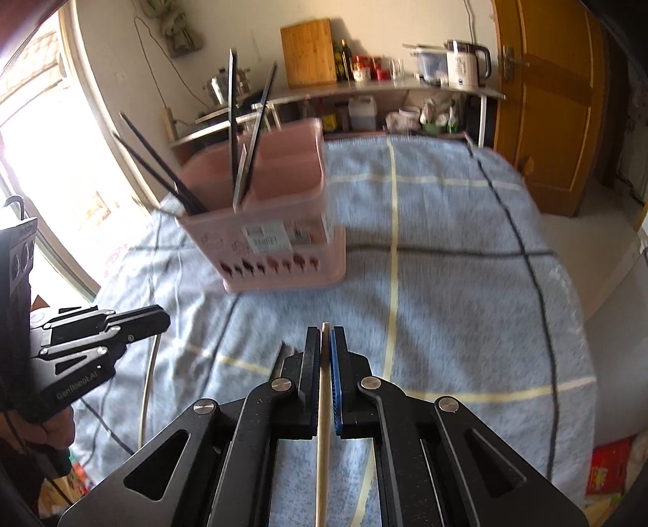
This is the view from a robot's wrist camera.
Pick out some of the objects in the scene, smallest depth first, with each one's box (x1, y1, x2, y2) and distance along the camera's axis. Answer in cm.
pink plastic utensil holder: [177, 119, 346, 292]; 22.1 cm
black chopstick: [120, 112, 208, 213]; 23.1 cm
red lidded jar: [353, 56, 372, 81]; 102.2 cm
stainless steel pot: [205, 68, 250, 106]; 103.6 cm
clear plastic container: [349, 96, 377, 131]; 120.4 cm

